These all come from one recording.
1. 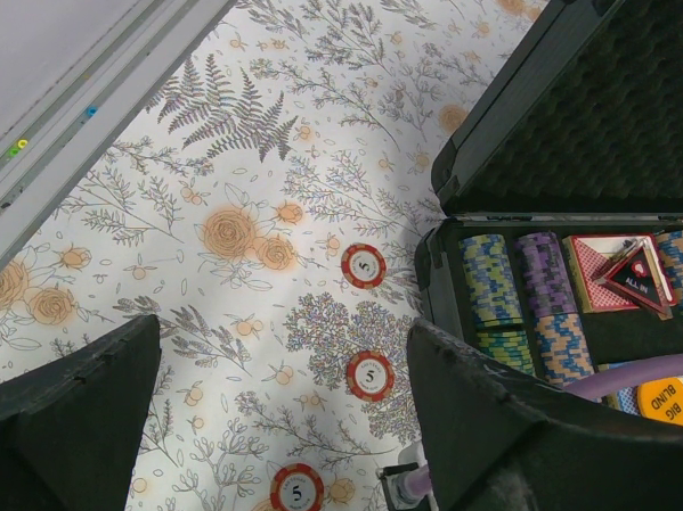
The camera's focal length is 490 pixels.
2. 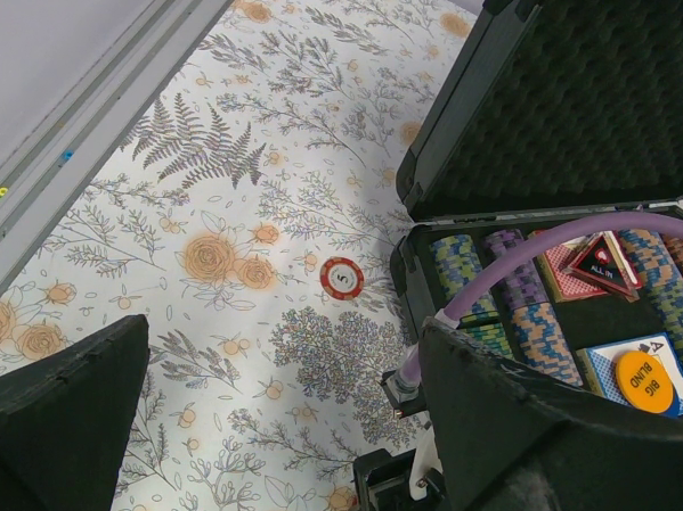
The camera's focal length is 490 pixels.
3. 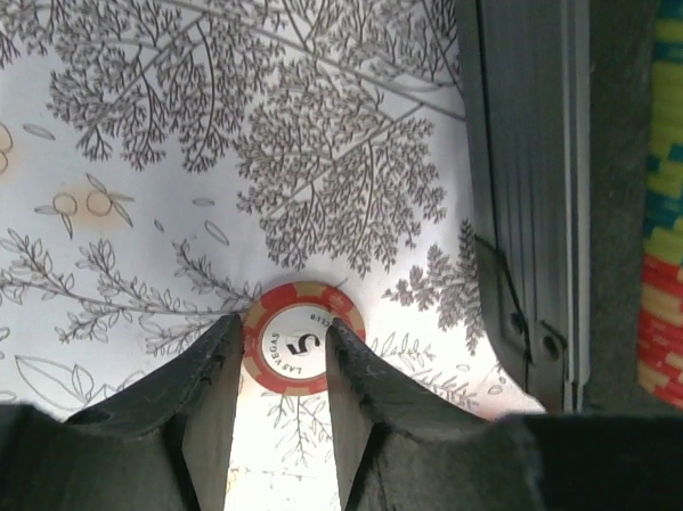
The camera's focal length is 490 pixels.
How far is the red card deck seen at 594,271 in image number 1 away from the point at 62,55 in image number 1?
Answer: 496 mm
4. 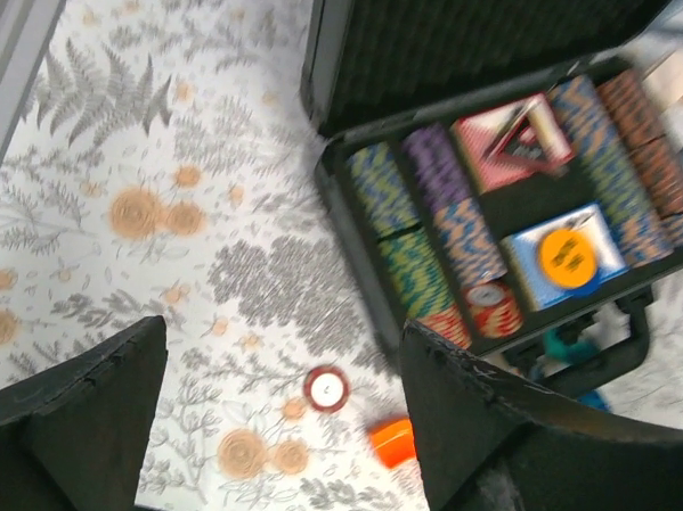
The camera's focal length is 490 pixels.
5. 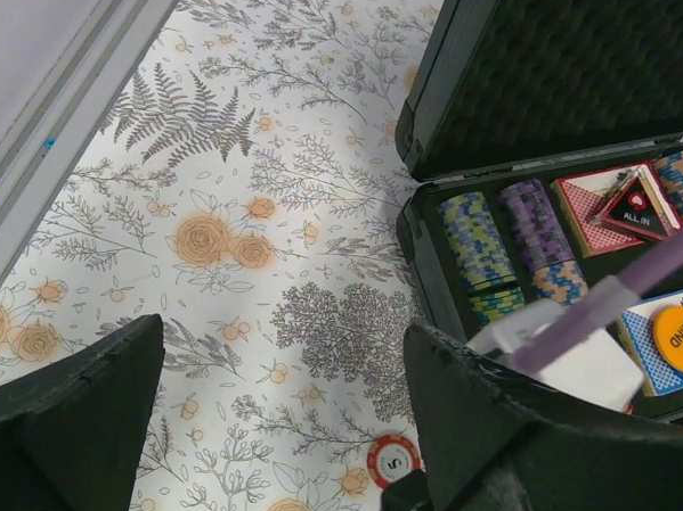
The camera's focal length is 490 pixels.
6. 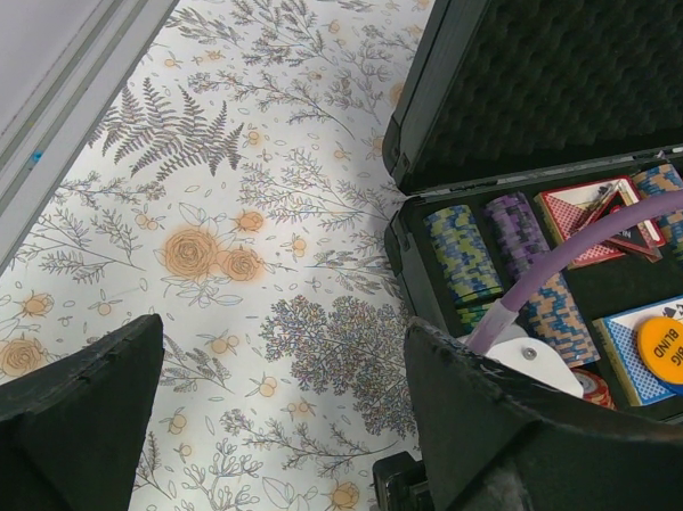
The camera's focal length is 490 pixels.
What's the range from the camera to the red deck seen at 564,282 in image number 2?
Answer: 439 mm
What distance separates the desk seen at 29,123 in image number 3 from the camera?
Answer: 117 mm
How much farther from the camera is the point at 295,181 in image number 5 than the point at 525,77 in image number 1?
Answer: 109 mm
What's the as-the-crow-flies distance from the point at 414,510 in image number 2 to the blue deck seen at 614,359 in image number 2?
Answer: 254 mm
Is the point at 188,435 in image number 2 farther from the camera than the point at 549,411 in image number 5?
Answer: yes
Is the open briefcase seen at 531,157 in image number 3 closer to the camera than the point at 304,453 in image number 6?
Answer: yes
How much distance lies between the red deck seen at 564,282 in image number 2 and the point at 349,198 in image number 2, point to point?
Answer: 201 mm
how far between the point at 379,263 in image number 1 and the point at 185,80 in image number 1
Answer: 233 mm
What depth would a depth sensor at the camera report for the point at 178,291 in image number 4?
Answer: 401 mm
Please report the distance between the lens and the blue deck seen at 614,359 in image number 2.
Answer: 418 mm
